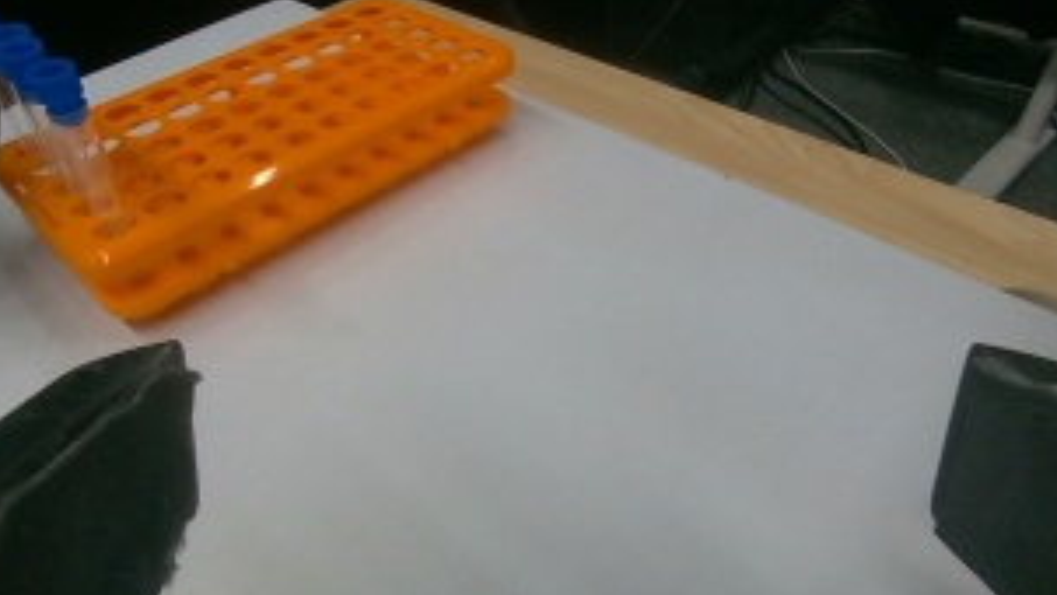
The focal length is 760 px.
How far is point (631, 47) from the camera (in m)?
1.574
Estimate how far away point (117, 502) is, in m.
0.070
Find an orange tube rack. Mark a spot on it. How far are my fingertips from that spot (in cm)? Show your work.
Where the fingertips would meet: at (544, 372), depth ≈ 11.2 cm
Orange tube rack: at (267, 138), depth ≈ 35.6 cm
Forward = object depth − fingertip depth = 35.6 − 11.2 = 24.4 cm
Right of the fingertips ≈ -11.0 cm
Down from the fingertips ≈ -9.5 cm
Total distance = √(forward² + right² + down²) = √(24.4² + (-11.0)² + (-9.5)²) = 28.4 cm
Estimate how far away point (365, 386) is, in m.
0.305
